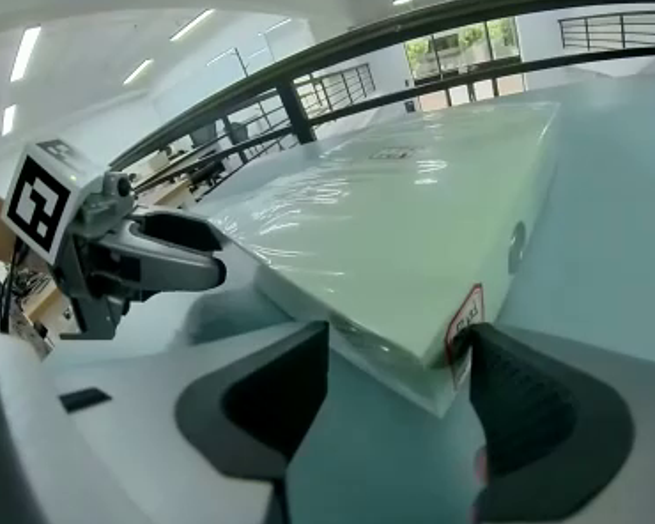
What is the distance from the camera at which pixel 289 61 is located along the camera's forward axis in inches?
29.40

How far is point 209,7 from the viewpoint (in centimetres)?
221.6

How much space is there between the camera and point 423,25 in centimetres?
53.3

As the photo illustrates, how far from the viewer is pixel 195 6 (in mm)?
2071

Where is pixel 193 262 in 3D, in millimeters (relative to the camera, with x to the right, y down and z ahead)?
(-98, 3, 198)

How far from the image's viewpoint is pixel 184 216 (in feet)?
0.921

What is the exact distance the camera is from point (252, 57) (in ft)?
14.904

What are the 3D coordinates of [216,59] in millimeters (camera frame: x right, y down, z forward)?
(-2623, -4083, 4652)

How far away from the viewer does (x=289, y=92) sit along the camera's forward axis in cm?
83.2

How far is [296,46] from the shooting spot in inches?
168.55

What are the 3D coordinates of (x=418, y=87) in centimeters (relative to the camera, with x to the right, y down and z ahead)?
(27.4, -55.2, 69.1)

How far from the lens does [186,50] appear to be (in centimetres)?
448.6
